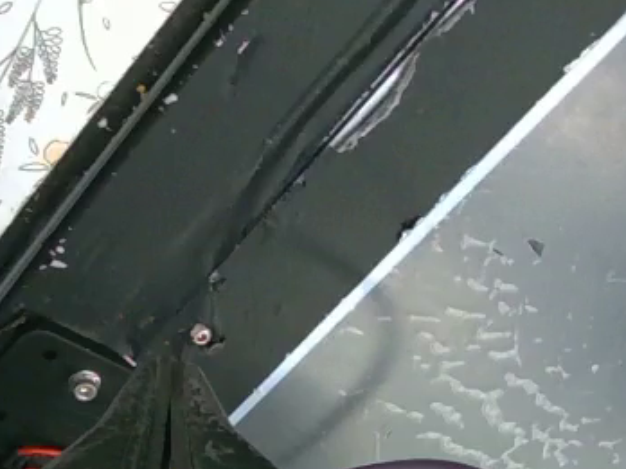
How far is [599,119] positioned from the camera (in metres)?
0.340

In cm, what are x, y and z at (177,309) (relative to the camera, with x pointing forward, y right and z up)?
(32.4, -5.8, -3.2)

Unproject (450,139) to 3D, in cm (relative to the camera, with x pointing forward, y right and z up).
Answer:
(32.2, 5.2, 3.7)

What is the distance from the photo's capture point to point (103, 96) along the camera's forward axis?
27.0 cm

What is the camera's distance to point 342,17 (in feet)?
0.927

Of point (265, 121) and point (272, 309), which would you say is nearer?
point (265, 121)

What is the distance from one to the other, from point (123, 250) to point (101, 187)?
0.097 ft

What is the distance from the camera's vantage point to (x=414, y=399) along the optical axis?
399mm

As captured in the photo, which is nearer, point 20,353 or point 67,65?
point 67,65

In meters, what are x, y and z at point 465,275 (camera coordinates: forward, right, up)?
(0.364, 0.066, -0.019)

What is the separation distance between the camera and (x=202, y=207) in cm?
30.3

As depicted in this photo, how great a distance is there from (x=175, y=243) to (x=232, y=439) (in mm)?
215

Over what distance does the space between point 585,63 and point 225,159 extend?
0.474 feet

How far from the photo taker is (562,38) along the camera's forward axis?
0.314 metres

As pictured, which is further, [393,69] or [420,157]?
[420,157]

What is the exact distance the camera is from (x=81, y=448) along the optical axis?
92 mm

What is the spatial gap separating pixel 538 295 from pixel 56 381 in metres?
0.227

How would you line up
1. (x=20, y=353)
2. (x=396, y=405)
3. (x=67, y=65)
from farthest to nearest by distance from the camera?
(x=396, y=405) > (x=20, y=353) > (x=67, y=65)

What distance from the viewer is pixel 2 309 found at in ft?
0.983

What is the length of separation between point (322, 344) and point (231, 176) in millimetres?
100

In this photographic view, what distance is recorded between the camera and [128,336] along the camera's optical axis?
1.066 ft

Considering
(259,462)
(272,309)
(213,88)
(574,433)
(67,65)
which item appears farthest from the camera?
(574,433)

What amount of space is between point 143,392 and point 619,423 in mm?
401
